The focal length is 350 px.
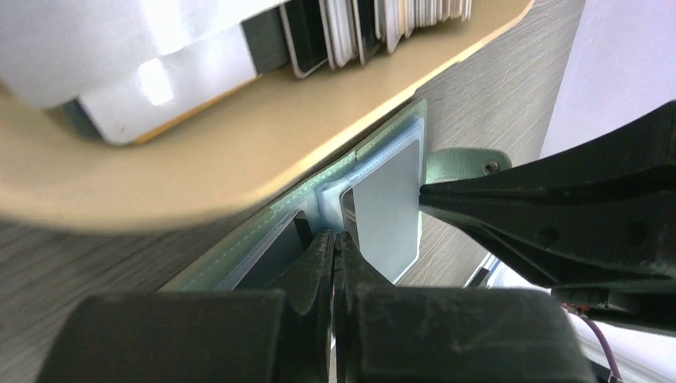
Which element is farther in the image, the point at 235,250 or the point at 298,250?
the point at 298,250

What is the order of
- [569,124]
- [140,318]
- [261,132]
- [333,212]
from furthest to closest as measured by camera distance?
[569,124] > [333,212] > [261,132] > [140,318]

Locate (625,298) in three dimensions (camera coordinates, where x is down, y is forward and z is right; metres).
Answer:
(0.040, 0.131, 0.110)

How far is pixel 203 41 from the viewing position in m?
0.067

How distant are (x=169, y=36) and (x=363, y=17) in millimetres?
50

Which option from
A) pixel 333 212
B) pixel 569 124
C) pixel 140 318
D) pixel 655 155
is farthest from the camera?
pixel 569 124

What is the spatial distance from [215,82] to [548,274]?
0.163 m

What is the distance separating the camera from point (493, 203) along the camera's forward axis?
0.155m

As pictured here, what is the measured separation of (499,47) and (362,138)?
0.153 metres

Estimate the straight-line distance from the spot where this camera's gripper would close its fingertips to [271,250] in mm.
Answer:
33

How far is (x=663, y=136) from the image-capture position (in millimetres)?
100

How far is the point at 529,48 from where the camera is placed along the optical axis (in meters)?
0.291

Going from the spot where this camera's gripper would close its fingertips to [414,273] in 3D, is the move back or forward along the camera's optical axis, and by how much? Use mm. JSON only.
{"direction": "forward", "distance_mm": 109}

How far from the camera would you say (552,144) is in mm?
504

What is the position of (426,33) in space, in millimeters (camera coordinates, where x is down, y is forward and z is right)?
(-52, 111, 29)

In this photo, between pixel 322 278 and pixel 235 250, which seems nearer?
pixel 322 278

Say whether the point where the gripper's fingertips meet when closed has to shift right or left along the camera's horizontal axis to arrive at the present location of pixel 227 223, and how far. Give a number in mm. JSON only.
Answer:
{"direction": "left", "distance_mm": 33}

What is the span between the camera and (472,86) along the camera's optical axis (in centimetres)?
22.2

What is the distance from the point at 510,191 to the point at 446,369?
0.138 metres

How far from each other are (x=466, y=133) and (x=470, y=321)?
0.233m

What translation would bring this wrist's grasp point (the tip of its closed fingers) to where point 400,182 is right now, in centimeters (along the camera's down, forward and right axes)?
(-2.3, 1.8, 3.3)

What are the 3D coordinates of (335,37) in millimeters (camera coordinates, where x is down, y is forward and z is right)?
(-39, 86, -1)

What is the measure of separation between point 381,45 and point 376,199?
2.83 inches

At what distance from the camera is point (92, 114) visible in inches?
2.27

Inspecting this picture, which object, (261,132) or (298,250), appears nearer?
(261,132)

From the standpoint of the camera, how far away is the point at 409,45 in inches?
4.08

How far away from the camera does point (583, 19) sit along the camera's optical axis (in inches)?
16.22
